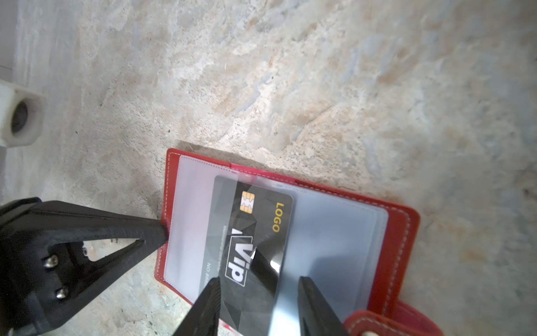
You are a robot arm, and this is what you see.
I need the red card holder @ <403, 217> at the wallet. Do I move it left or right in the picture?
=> left
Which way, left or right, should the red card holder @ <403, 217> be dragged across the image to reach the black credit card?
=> left
